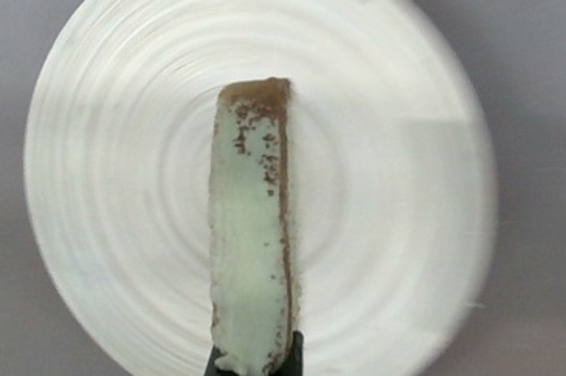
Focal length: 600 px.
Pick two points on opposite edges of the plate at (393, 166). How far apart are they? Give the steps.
Real size ≈ 31.4 cm
Opposite edges: (24, 150), (493, 179)
Size in pixels = √((493 - 24)² + (179 - 150)²) = 470 px
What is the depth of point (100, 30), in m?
0.386
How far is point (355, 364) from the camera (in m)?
0.370
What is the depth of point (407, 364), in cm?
35.8
